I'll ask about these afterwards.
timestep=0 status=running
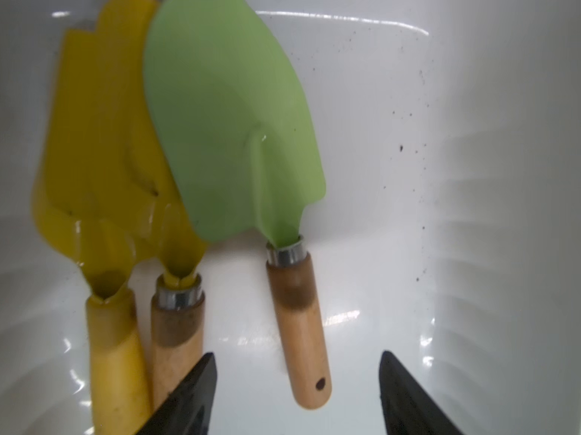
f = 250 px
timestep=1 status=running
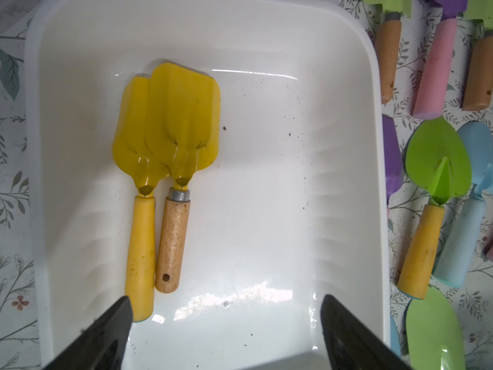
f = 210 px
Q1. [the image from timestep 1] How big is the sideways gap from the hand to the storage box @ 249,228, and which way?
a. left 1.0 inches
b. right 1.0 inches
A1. b.

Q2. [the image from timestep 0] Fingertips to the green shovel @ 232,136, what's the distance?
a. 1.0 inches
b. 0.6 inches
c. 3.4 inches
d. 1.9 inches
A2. c.

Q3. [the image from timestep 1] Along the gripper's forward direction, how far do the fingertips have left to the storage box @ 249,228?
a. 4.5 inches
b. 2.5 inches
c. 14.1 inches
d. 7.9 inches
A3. a.

